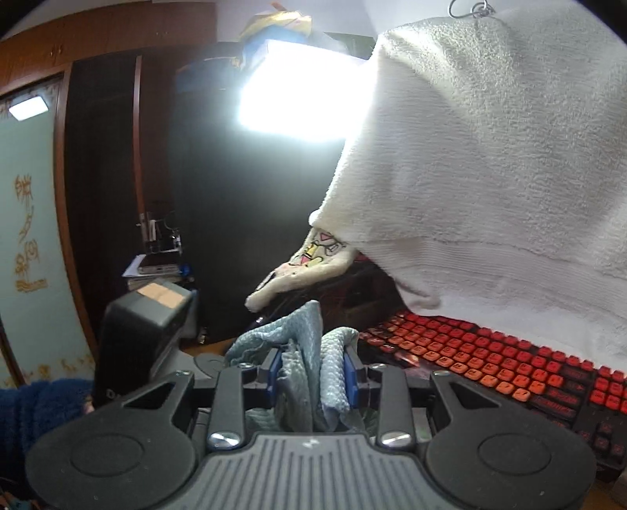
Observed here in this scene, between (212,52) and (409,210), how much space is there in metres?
0.444

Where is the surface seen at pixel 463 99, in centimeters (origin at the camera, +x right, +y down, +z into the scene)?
(16.4, -20.0, 23.3)

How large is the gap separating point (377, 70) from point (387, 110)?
0.232ft

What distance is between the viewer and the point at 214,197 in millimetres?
411

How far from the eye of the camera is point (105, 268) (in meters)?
1.316

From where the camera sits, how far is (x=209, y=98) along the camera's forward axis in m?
0.367

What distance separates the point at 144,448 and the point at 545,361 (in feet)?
0.991

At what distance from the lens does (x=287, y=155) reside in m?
0.439

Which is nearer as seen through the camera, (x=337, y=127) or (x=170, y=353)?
(x=170, y=353)

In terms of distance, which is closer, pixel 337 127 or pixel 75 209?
pixel 337 127

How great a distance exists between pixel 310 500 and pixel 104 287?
1720mm

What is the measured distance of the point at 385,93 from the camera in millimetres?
294

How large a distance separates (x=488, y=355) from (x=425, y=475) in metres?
0.247

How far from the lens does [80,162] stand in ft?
3.652

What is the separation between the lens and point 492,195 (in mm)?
256

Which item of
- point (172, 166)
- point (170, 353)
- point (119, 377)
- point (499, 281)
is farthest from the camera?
point (172, 166)

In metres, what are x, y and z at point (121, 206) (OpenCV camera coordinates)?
(-1.009, -0.431, 1.281)

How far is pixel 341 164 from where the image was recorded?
12.89 inches

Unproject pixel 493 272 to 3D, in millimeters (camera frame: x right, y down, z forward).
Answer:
(209, -17, 284)

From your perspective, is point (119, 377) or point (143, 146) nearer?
point (119, 377)

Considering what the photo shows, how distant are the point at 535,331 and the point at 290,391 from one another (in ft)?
0.939

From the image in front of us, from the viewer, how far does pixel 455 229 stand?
0.294 m

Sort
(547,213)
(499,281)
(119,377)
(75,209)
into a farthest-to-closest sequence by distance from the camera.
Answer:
(75,209) → (499,281) → (547,213) → (119,377)
